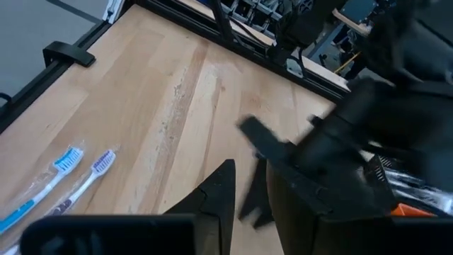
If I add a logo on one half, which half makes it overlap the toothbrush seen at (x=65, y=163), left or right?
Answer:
left
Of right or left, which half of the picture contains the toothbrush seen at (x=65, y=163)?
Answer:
left
